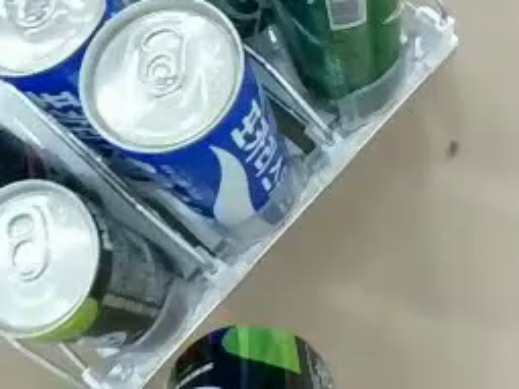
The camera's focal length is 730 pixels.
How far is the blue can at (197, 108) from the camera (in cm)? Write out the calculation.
Actual size ≈ 4.5 cm
Edges: (147, 167), (244, 55)
Size in pixels = √((244 − 147)² + (167 − 55)²) = 148 px
Depth = focal length × actual size ÷ size in pixels = 730 × 4.5 ÷ 148 = 22.2 cm
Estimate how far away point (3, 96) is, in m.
0.378
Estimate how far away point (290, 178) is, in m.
0.322
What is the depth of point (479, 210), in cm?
33.2
